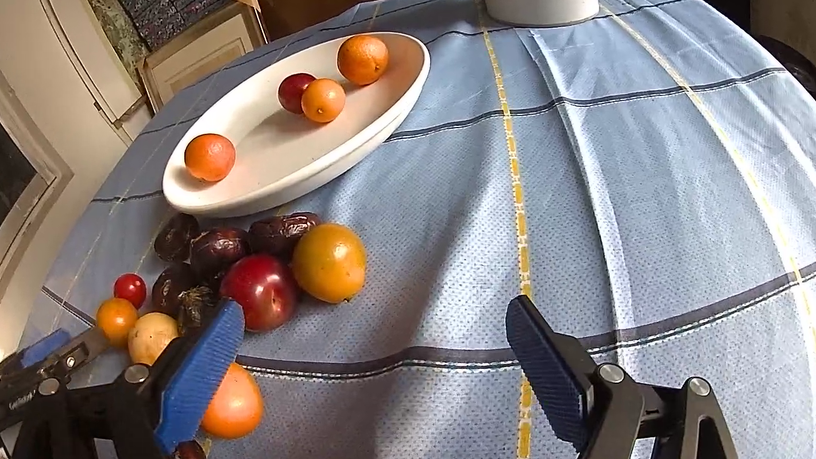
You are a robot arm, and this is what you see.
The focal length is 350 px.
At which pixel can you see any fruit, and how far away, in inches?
(328, 263), 6.2 inches

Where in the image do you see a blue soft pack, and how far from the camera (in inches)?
no blue soft pack visible

